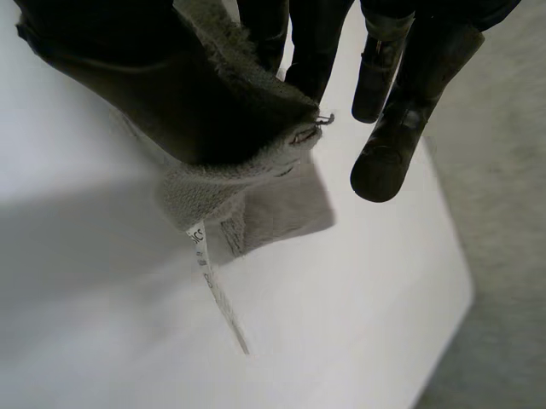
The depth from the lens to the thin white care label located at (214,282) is 10.9 inches.
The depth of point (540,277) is 24.5 inches.
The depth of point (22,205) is 8.0 inches.
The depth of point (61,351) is 8.0 inches.
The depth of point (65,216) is 8.6 inches.
